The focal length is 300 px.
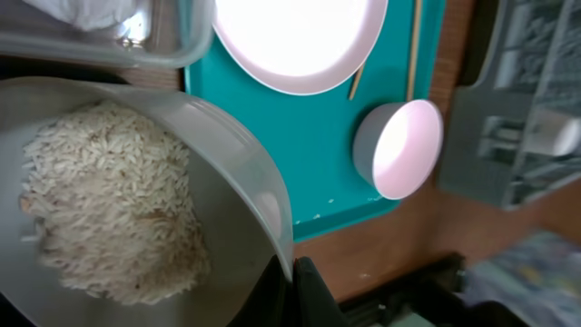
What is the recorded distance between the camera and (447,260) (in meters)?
0.59

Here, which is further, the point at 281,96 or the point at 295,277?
the point at 281,96

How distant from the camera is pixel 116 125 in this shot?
116 mm

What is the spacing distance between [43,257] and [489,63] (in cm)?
49.1

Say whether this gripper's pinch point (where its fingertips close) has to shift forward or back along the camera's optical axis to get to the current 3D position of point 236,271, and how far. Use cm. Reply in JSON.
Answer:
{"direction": "forward", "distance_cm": 4.9}

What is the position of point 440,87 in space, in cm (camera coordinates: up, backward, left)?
(10.9, -41.7, -21.3)

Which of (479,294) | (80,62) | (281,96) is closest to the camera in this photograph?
(80,62)

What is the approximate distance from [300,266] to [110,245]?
0.10m

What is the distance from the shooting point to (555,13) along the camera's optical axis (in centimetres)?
33.6

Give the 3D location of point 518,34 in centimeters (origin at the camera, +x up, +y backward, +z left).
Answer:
(16.3, -36.7, -28.7)

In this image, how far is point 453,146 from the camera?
0.45m

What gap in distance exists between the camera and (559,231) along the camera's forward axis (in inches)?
30.85

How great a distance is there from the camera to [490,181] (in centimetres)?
41.7

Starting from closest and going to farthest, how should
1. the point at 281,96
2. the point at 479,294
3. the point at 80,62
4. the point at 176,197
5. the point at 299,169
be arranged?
the point at 176,197 < the point at 80,62 < the point at 281,96 < the point at 299,169 < the point at 479,294

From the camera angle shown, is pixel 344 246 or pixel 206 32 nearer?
pixel 206 32

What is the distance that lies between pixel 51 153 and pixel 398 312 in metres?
0.55

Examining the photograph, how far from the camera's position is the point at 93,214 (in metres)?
0.13

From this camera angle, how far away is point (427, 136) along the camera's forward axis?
37.2cm

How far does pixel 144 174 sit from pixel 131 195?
11mm

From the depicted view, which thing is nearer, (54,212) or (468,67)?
(54,212)

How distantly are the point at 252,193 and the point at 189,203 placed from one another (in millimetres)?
73

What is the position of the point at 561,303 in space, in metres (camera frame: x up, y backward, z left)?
(-0.385, -0.810, -0.748)

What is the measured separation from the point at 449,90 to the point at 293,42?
0.921ft

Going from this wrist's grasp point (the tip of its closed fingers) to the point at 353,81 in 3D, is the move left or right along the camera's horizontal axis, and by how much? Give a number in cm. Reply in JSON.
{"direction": "right", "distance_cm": 7.0}

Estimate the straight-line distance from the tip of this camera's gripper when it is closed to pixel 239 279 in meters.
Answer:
0.06

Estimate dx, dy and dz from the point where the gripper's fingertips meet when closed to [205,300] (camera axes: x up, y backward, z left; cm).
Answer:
(-3.3, -5.0, 4.1)

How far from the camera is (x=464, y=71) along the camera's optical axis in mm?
429
